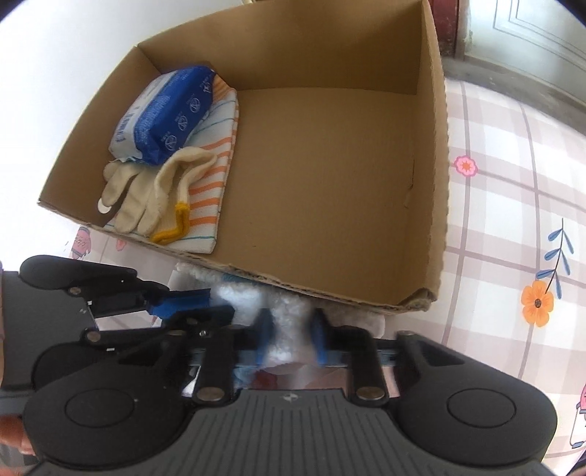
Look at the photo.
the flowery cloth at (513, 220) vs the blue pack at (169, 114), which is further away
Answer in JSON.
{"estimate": "blue pack"}
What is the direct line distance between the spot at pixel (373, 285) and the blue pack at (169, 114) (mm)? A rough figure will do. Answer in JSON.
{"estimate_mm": 225}
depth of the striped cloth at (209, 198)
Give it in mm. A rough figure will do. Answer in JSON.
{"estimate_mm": 222}
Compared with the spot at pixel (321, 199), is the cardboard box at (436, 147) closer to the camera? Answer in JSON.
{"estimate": true}
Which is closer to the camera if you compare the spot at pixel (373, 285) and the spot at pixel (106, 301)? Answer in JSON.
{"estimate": "spot at pixel (106, 301)"}
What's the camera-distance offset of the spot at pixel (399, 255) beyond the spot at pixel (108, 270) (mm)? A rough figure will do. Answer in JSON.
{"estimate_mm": 32}
